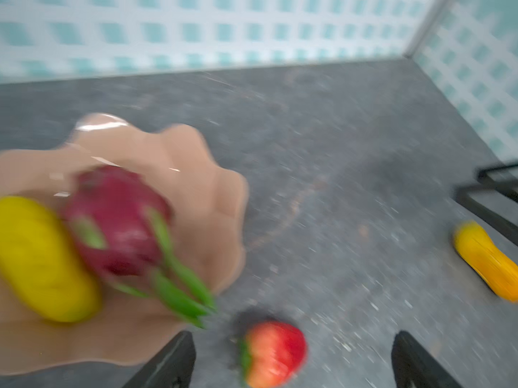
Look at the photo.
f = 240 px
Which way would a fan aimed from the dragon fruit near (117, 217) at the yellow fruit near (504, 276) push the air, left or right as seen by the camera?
right
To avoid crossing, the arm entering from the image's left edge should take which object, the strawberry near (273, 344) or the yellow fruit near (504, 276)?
the strawberry
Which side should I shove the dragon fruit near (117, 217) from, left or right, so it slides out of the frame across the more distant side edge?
left
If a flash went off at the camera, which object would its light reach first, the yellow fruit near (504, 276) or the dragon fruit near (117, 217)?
the dragon fruit
